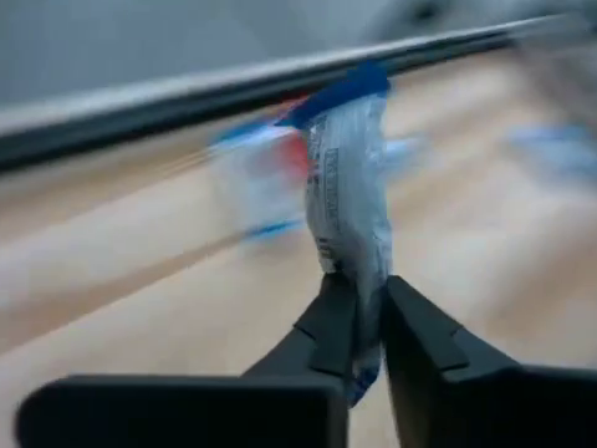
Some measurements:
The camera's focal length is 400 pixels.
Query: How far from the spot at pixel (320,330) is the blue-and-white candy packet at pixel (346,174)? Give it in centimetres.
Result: approx 4.2 cm
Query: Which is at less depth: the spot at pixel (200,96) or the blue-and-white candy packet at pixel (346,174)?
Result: The blue-and-white candy packet at pixel (346,174) is in front.
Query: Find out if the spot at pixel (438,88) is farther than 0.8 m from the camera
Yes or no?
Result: No.
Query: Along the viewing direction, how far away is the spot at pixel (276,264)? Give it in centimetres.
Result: Depth: 28.0 cm.
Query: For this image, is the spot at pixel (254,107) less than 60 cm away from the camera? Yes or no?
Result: Yes.
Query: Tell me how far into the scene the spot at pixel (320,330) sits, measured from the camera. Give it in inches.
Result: Its depth is about 2.9 in.
